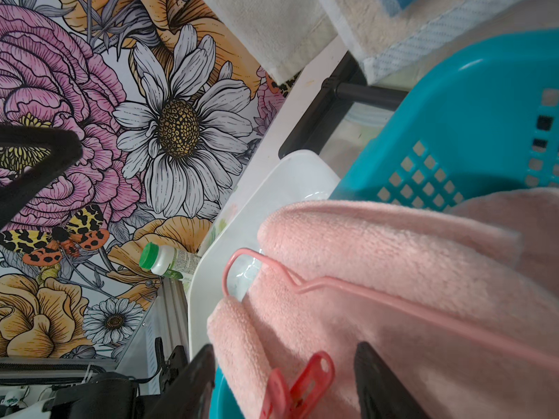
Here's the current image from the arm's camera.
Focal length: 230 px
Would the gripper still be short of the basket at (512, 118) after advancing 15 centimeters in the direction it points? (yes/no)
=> no
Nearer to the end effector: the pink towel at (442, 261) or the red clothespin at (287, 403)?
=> the red clothespin
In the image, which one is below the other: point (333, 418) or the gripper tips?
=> point (333, 418)
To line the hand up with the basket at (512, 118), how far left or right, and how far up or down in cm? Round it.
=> 12 centimeters right, 8 centimeters up
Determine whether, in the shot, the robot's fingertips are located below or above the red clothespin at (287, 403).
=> above
